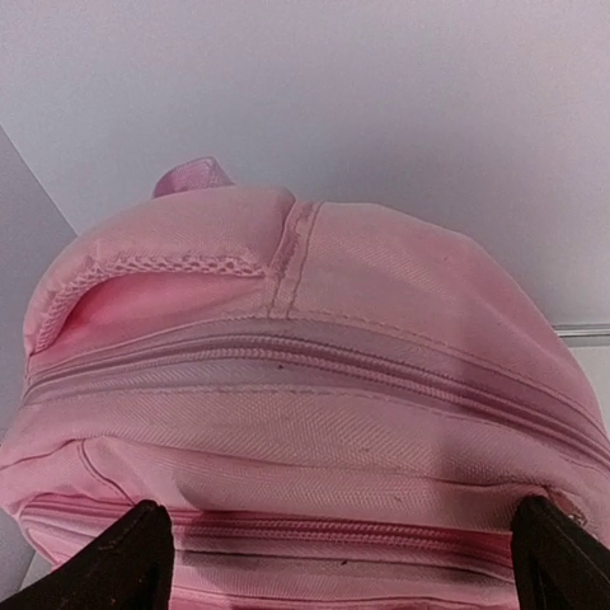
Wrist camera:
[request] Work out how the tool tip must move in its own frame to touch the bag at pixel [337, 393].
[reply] left 0.4 cm, then up 2.2 cm, then forward 2.3 cm
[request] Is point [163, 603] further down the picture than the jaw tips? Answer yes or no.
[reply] yes
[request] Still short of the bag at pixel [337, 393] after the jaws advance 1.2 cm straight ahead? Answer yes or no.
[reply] yes
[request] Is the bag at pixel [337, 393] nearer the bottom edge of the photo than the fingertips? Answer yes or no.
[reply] no
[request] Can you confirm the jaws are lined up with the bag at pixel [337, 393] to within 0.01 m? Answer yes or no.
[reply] no
